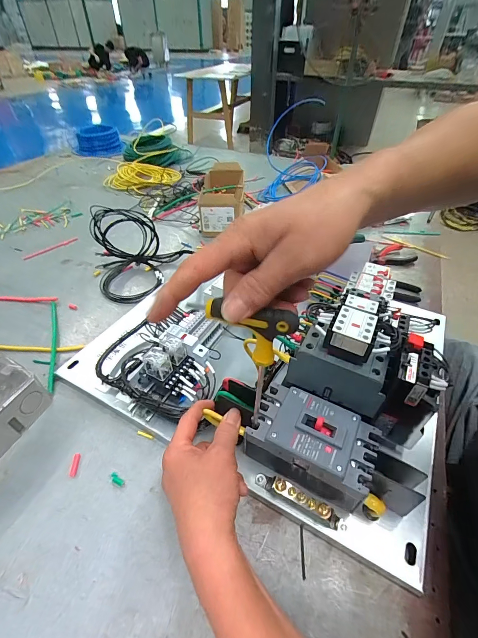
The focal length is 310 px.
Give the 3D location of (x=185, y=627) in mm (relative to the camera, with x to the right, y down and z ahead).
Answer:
(-48, 275, 277)

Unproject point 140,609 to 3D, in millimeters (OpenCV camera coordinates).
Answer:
(-91, 268, 287)

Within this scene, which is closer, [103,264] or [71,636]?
[71,636]

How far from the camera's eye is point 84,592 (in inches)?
11.58

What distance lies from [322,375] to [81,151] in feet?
4.567

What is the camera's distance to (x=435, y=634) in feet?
0.904

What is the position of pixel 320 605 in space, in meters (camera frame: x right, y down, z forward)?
(0.076, 0.265, 0.289)

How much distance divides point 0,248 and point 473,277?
217.9cm

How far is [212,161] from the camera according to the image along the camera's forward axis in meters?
1.056

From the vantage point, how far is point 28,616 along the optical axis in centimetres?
28.2

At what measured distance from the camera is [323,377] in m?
0.360

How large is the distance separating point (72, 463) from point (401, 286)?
0.633m

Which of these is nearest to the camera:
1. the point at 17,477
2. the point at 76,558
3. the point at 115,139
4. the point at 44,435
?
the point at 76,558

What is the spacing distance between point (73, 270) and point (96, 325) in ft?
0.638

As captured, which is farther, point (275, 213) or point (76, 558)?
point (76, 558)

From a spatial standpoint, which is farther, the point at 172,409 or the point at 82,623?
the point at 172,409

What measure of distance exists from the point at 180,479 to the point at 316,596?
171 millimetres

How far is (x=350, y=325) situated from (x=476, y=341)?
180.1cm

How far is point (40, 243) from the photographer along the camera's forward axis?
2.482ft

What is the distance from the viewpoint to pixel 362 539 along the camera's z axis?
0.364m

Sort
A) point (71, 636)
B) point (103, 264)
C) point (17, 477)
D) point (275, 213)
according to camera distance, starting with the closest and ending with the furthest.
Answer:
point (275, 213)
point (71, 636)
point (17, 477)
point (103, 264)

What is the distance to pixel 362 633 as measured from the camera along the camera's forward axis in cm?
27.7

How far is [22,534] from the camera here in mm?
326
